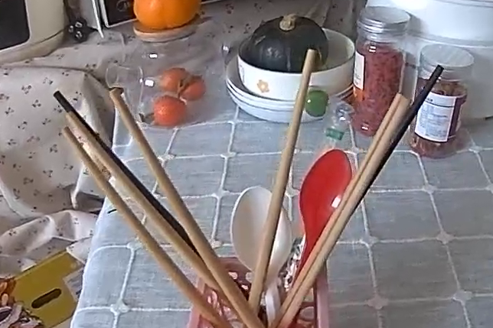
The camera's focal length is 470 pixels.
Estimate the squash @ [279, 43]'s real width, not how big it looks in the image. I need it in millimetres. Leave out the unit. 98
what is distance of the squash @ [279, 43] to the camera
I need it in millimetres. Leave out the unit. 532
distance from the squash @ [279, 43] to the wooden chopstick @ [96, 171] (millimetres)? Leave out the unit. 372
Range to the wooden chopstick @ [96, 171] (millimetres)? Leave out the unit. 214
